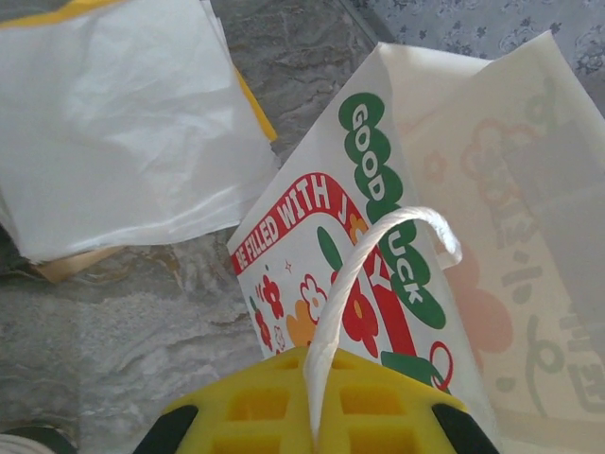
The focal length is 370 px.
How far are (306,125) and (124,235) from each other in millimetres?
246

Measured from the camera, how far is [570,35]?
1.394 ft

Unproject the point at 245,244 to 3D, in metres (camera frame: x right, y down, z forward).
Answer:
(-0.051, 0.014, 0.305)

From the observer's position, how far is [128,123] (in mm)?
305

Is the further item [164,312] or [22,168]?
[164,312]

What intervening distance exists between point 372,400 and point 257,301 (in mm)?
251

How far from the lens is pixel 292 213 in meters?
0.216

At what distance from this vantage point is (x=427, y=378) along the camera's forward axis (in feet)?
0.438

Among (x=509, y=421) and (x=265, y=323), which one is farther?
(x=265, y=323)

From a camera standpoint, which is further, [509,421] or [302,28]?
[302,28]

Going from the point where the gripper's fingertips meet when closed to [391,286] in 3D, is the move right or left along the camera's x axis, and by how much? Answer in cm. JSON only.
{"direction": "right", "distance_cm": 3.0}

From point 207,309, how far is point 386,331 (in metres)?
0.221

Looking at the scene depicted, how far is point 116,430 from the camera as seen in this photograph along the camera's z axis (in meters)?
0.283

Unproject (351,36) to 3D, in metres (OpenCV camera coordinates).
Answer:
(0.060, -0.262, 0.505)

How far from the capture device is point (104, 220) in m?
0.267

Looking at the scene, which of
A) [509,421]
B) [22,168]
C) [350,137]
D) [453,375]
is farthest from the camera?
[22,168]

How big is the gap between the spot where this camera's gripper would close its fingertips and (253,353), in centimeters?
26.2

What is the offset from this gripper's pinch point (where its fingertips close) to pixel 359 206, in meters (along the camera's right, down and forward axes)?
(0.021, -0.044, 0.064)

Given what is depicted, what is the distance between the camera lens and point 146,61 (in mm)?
319

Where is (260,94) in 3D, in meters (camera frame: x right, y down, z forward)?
(-0.053, -0.152, 0.422)

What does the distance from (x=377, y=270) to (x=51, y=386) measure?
0.277 meters

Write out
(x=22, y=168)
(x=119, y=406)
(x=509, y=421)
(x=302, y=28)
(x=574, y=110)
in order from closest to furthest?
(x=574, y=110)
(x=509, y=421)
(x=22, y=168)
(x=119, y=406)
(x=302, y=28)

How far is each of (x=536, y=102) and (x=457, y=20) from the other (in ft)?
1.330

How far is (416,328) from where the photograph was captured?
0.133 metres

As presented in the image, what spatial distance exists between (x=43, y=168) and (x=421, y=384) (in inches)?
12.03

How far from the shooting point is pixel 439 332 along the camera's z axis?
0.404 ft

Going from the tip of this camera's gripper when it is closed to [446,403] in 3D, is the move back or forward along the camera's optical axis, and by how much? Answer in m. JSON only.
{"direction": "back", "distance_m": 0.030}
